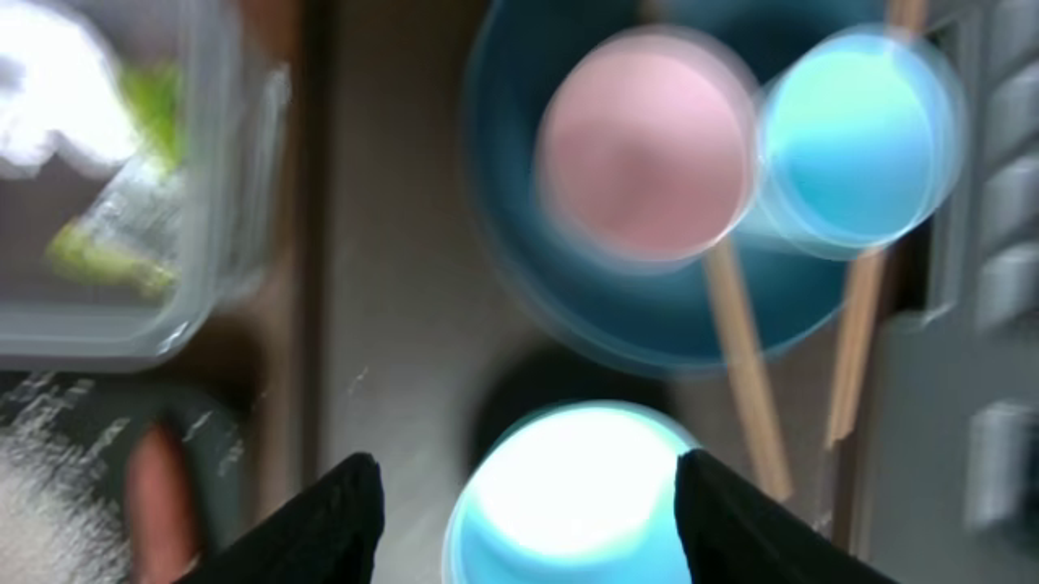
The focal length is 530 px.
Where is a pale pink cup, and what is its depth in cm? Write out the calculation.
Pixel: (646, 159)
Edge pixels: (539, 145), (754, 145)
Apparent size = 754 − 539 = 215 px
True size ≈ 7.7 cm
Depth = focal length × true size / apparent size = 530 × 7.7 / 215 = 19.0 cm
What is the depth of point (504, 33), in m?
0.22
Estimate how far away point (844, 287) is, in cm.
23.3
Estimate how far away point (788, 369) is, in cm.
28.6
